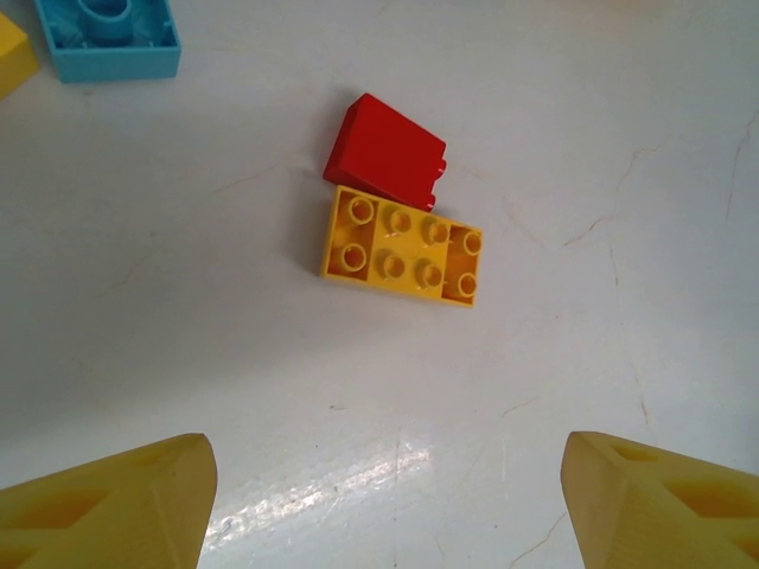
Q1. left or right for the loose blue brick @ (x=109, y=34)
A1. left

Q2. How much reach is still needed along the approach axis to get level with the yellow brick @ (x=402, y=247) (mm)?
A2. 87 mm

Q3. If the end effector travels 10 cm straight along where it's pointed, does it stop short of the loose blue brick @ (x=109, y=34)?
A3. no

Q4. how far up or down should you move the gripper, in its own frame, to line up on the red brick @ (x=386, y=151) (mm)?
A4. 42 mm up

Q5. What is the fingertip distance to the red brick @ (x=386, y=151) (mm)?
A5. 113 mm

